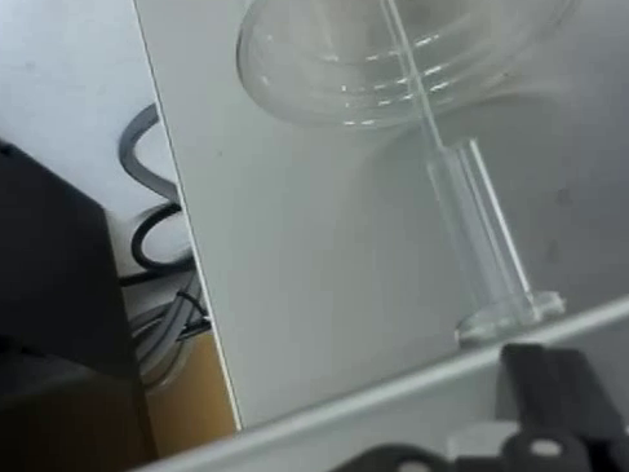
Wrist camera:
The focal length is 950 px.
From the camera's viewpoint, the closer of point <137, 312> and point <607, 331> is point <607, 331>.
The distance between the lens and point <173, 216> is 62.7cm.
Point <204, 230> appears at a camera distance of 31.6cm.
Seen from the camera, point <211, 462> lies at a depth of 19.3cm.
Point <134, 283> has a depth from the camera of 64.1cm.
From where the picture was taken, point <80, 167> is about 57.2cm away.
